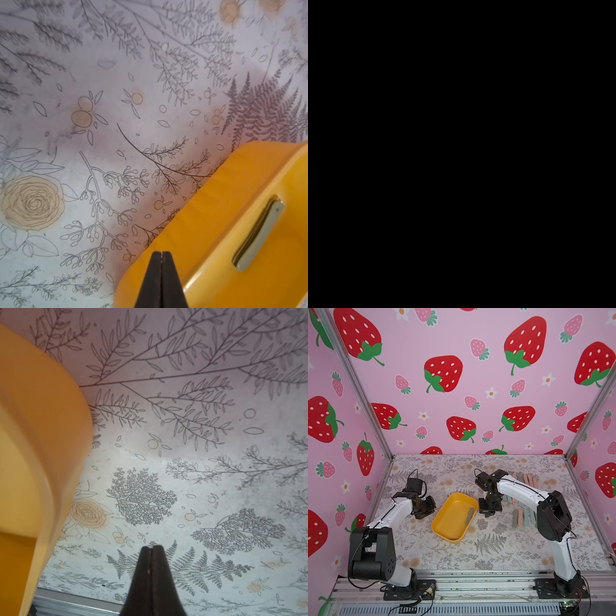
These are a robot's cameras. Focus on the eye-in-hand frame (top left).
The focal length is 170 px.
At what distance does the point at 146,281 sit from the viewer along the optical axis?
0.07 meters

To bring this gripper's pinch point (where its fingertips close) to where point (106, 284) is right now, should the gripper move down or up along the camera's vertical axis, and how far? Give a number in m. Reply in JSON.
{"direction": "down", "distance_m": 0.058}

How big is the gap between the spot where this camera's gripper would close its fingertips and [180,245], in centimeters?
3.8

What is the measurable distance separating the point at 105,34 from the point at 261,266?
0.931 ft

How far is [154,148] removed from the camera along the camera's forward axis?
0.481ft

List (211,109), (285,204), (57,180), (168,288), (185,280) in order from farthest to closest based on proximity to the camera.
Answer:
(285,204), (211,109), (57,180), (185,280), (168,288)

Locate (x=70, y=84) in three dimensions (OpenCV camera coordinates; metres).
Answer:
(-0.054, -0.042, 0.118)

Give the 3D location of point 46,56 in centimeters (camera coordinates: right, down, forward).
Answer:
(-6.5, -5.5, 11.1)

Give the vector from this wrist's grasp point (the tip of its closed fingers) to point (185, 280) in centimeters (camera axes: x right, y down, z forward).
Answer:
(1.2, 1.8, 0.8)

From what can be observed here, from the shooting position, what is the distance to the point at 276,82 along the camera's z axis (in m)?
0.18

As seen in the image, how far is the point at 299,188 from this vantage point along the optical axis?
0.610 ft

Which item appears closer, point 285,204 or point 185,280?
point 185,280

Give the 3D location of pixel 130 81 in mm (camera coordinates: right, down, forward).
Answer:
(-17, -49, 130)

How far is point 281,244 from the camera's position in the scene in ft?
0.69

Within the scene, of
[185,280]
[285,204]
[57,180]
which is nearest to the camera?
[185,280]

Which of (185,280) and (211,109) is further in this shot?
(211,109)

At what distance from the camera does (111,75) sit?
0.410 feet

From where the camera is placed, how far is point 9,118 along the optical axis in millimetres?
111

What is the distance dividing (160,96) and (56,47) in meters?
0.07

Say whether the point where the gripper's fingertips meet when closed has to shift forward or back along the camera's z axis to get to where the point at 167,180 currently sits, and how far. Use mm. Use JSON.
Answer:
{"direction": "forward", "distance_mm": 64}

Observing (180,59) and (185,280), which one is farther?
(180,59)

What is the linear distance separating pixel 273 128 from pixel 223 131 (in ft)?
0.24

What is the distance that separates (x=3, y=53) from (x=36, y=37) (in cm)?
2.0

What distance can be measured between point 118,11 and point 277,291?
11.75 inches

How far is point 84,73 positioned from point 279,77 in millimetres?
192

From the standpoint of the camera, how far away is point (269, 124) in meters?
0.19

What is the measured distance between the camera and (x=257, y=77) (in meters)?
0.17
